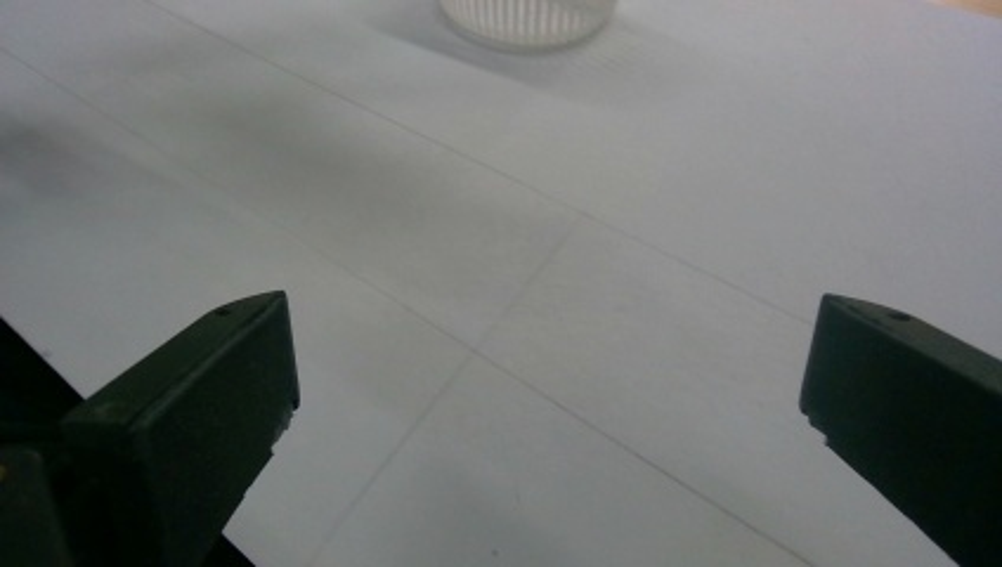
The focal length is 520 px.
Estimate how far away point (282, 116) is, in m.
0.303
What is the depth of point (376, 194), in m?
0.267
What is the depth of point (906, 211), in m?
0.255
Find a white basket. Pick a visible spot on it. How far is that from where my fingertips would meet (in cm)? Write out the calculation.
Where the fingertips would meet: at (540, 312), depth ≈ 11.2 cm
White basket: at (521, 24), depth ≈ 31.6 cm
Forward = object depth - fingertip depth = 31.6 - 11.2 = 20.4 cm
Right of the fingertips ≈ 0.4 cm
Down from the fingertips ≈ -16.6 cm
Straight-line distance = sqrt(forward^2 + right^2 + down^2) = sqrt(20.4^2 + 0.4^2 + (-16.6)^2) = 26.3 cm
